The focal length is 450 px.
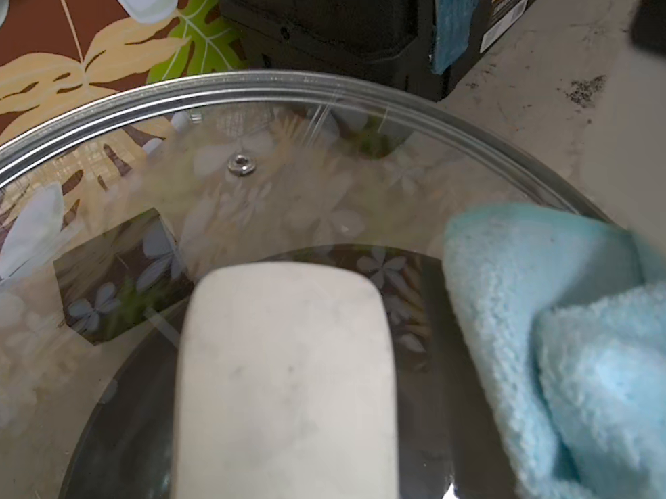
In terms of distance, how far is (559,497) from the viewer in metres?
0.102

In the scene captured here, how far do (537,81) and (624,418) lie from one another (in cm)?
45.6

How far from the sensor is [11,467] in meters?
0.332

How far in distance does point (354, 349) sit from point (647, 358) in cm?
7.6

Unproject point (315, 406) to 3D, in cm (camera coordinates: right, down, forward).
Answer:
(-0.3, 2.5, 7.5)

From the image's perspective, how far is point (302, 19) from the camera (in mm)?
389

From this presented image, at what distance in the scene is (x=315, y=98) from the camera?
202 millimetres

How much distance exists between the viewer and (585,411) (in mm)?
105

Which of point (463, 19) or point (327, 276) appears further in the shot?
point (463, 19)

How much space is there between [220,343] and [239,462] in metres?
0.019

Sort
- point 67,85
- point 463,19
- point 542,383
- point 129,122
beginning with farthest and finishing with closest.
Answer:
1. point 67,85
2. point 463,19
3. point 129,122
4. point 542,383

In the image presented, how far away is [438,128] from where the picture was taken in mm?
202

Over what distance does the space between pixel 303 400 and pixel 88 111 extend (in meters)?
0.161

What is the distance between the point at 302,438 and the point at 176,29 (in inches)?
20.70

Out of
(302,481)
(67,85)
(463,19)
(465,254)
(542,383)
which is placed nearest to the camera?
(302,481)

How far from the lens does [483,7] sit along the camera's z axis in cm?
44.7

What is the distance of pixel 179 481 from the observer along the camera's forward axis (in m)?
0.068

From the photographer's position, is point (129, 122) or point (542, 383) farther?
point (129, 122)

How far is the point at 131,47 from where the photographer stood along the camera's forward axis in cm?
46.9

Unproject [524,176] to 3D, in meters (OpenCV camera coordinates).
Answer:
(0.076, -0.027, 0.195)

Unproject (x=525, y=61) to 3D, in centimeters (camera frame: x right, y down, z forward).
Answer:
(19.6, -18.0, 51.1)

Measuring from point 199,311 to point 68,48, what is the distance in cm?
44.9

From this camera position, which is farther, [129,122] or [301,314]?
[129,122]
